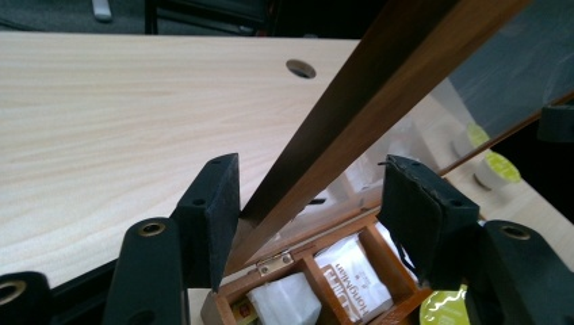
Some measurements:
Work out how far the spot at <271, 95> is from the camera's viewpoint. Roughly is fine. Spell it out. -> Thirty-eight centimetres.
What's the camera's distance to the spot at <108, 210>? Roughly is fine. Spell it out. -> Twenty-two centimetres.
Let me check the distance from the spot at <113, 100> to the spot at <317, 54>. Roughly is fine. Spell it out. -> Thirty-three centimetres.
Say whether the spot at <317, 54> is located less than 20 centimetres from the camera that shot this. Write 1 for yes and 0 for no. -> 0
Less than 50 centimetres from the camera: is that where the spot at <232, 140> is? Write 1 for yes and 0 for no. -> 1
distance the spot at <417, 197> and the spot at <232, 140>
Roughly is fine. Spell it out. -> Twenty-five centimetres.
